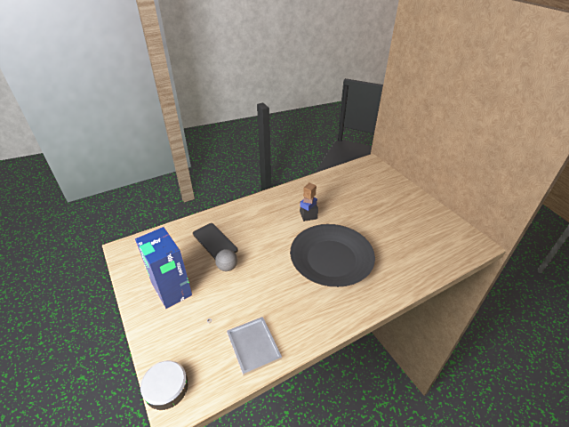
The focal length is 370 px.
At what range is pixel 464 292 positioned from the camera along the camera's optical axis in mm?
1202

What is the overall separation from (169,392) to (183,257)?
0.374m

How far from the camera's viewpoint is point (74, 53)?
2.102 meters

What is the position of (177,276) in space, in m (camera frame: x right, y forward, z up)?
(-0.241, 0.830, -0.141)

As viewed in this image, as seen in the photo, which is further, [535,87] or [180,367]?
[535,87]

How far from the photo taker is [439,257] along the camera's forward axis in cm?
99.3

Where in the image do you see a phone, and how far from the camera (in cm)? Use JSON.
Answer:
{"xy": [213, 239], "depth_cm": 102.9}

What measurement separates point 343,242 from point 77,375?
1.441 meters

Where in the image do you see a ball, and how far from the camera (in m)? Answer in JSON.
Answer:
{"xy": [226, 260], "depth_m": 0.918}

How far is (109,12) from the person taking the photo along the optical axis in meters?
2.074

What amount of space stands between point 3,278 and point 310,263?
2.020 meters

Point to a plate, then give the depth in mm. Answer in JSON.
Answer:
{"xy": [332, 255], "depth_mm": 991}

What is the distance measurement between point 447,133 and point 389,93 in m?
0.252

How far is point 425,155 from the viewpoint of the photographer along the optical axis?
1157 mm

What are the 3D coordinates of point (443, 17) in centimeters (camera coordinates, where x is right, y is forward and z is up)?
(40.9, 95.1, 50.5)

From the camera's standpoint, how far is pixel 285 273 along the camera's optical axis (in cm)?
95.1

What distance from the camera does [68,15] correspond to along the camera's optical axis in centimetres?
198.8

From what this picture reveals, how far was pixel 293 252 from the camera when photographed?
0.978 m

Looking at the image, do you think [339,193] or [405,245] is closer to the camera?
[405,245]

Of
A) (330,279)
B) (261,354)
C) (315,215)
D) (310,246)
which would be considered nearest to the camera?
(261,354)

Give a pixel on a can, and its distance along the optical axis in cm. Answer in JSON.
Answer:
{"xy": [164, 385], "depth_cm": 70.2}
